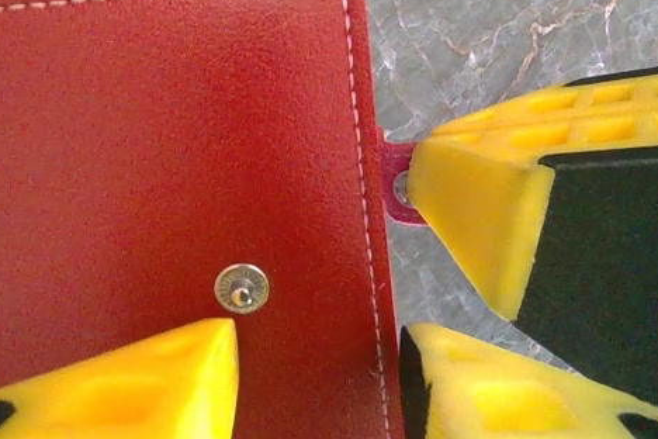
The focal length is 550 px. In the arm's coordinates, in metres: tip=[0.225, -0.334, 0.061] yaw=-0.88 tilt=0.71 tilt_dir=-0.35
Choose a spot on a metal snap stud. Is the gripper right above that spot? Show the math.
Metal snap stud: at (242, 290)
Where the gripper would land: (304, 344)
Gap right in the image ≈ -0.010 m
Gap up in the image ≈ 0.010 m
Image right, in the arm's axes = (cos(yaw), sin(yaw)) = (cos(-0.88), sin(-0.88)) = (0.637, -0.771)
Image up, in the arm's axes = (-sin(yaw), cos(yaw)) = (0.771, 0.637)
Move = gap right * image right + gap up * image up = -0.010 * (0.637, -0.771) + 0.010 * (0.771, 0.637) = (0.001, 0.014) m
Target = tip + move = (0.225, -0.334) + (0.001, 0.014) = (0.226, -0.320) m
Distance to move = sqrt(0.001^2 + 0.014^2) = 0.014 m
Lined up (within 0.02 m)? 0.014 < 0.02, so yes
